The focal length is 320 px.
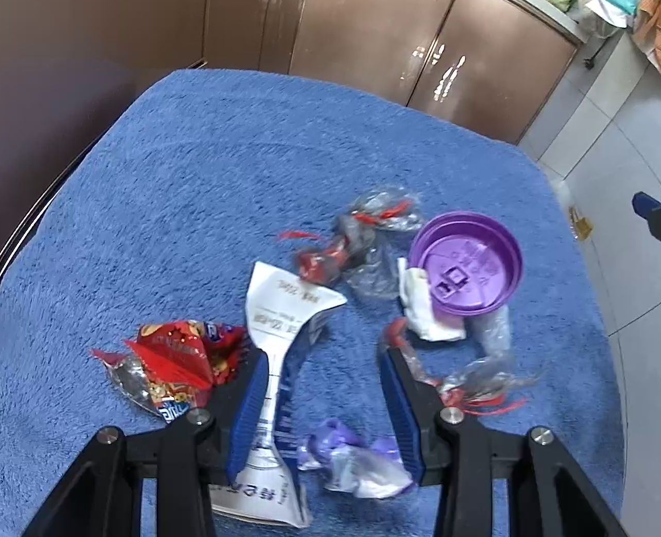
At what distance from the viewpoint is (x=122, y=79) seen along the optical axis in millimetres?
284

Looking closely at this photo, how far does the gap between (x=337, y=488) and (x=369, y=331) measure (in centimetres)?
10.4

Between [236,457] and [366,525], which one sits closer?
[236,457]

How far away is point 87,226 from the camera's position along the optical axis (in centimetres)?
19.2

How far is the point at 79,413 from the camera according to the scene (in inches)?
4.99

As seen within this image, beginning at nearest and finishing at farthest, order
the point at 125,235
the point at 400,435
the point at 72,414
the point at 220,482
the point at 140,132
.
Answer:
the point at 220,482
the point at 400,435
the point at 72,414
the point at 125,235
the point at 140,132

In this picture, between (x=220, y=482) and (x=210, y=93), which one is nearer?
(x=220, y=482)

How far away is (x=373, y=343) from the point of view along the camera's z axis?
19.9 centimetres

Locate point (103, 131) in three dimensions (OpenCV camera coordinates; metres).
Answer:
(-0.285, -0.175, 0.295)

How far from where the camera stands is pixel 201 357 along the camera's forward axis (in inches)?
5.20

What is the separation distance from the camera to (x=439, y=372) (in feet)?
0.648

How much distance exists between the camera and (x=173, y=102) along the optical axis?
29.1 centimetres

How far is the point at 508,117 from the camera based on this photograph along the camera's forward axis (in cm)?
93.9

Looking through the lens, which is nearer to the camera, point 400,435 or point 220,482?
point 220,482

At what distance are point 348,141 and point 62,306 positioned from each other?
11.65 inches

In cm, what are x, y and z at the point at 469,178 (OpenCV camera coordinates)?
(16.0, -10.3, 32.9)

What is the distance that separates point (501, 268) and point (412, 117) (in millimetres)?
255

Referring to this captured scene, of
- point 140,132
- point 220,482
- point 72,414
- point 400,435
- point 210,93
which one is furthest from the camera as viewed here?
point 210,93

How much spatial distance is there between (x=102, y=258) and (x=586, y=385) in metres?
0.433

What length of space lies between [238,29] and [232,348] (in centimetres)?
67.0

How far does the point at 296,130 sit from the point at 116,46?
25.9cm

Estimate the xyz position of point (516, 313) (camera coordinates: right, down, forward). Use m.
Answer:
(0.164, 0.039, 0.242)

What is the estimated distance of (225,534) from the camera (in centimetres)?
11.6
